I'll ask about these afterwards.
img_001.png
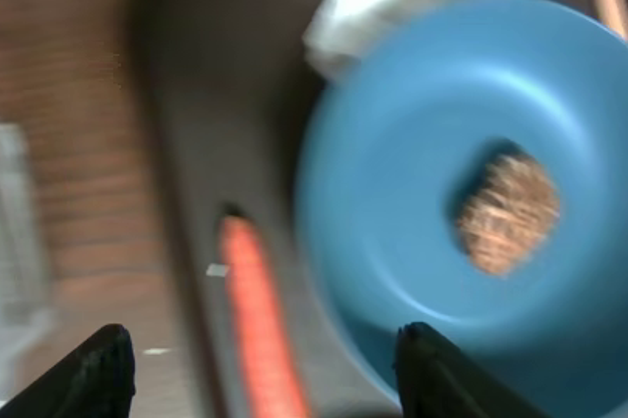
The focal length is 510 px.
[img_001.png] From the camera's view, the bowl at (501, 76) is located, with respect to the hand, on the right.
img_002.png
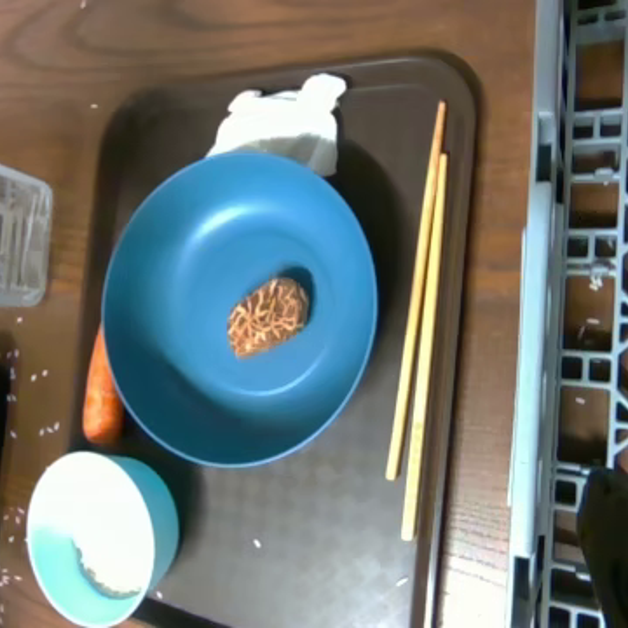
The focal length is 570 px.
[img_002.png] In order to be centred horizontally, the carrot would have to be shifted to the right.
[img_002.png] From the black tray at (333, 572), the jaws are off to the left as seen in the photo.
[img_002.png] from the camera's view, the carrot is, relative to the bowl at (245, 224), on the left.
